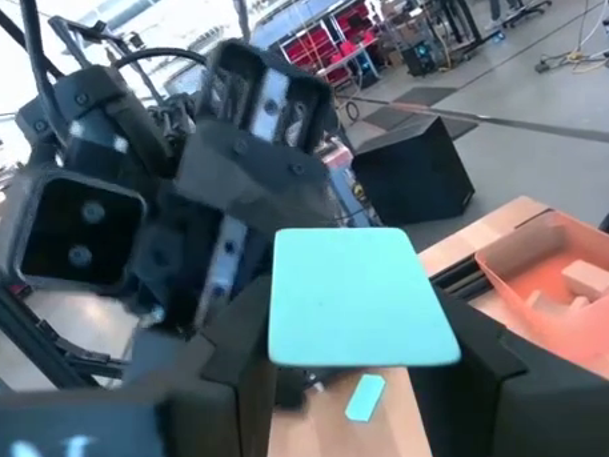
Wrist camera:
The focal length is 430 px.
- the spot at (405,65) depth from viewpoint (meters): 5.69
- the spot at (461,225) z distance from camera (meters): 2.55
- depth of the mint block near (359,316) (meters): 0.08
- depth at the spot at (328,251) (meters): 0.09
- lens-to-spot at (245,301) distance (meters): 0.09
